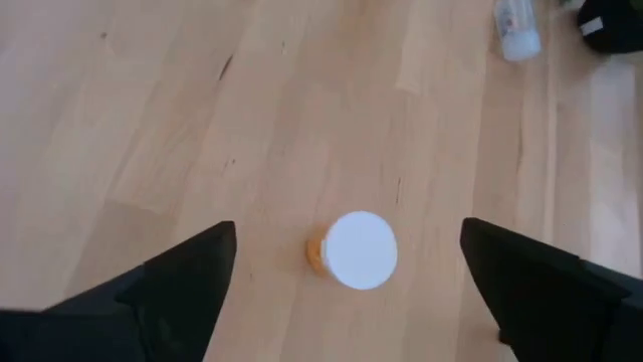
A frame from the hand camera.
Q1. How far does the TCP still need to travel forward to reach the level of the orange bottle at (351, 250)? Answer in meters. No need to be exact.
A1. 0.07 meters.

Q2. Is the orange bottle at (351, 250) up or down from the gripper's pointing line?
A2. Down.

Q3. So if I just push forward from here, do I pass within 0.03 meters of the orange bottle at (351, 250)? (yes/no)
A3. No.

